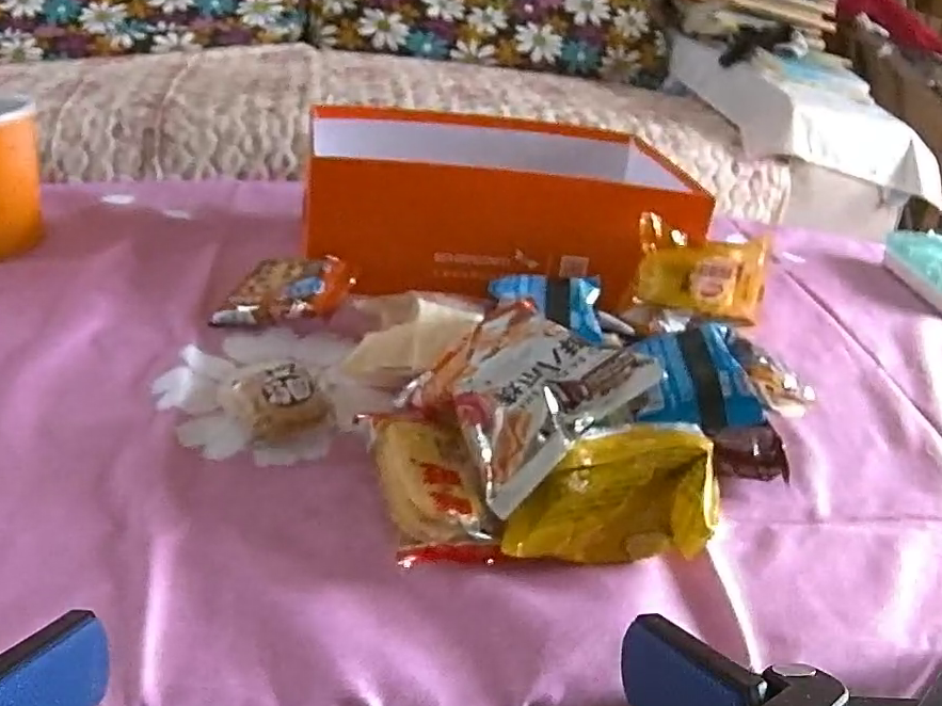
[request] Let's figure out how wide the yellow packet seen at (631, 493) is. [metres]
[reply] Somewhere near 0.059m.
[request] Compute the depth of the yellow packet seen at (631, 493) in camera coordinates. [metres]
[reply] Its depth is about 0.331m.
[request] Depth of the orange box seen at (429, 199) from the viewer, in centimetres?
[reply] About 49.9cm from the camera.
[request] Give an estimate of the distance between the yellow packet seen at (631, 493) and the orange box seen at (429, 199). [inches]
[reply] I get 10.0in.
